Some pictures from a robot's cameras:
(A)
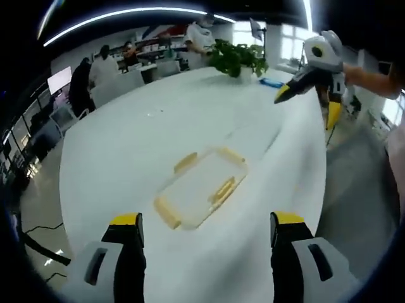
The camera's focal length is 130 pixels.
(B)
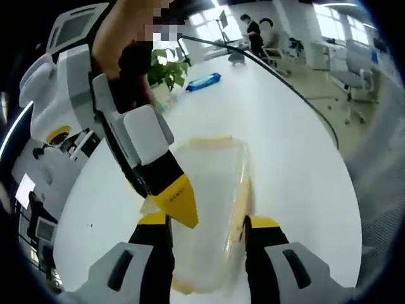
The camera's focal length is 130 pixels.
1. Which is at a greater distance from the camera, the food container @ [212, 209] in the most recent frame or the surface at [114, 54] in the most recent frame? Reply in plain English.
I think the food container @ [212, 209] in the most recent frame.
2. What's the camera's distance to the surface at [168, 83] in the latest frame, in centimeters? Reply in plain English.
Roughly 56.3 centimeters.
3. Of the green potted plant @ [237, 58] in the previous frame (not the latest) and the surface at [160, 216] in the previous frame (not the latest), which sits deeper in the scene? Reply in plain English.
The green potted plant @ [237, 58] in the previous frame (not the latest) is the more distant one.
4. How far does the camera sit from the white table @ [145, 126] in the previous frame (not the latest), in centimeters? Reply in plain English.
42.6 centimeters or so.
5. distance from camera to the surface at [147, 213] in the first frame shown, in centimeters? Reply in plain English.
Around 21.3 centimeters.
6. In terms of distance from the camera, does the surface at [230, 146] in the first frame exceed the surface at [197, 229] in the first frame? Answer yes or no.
yes
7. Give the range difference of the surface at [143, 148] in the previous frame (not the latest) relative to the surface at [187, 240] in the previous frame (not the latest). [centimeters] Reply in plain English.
Approximately 16.5 centimeters.
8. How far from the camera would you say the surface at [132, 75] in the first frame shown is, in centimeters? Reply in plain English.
The depth is 82.6 centimeters.
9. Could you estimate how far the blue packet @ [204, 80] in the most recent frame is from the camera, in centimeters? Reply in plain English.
59.5 centimeters, roughly.
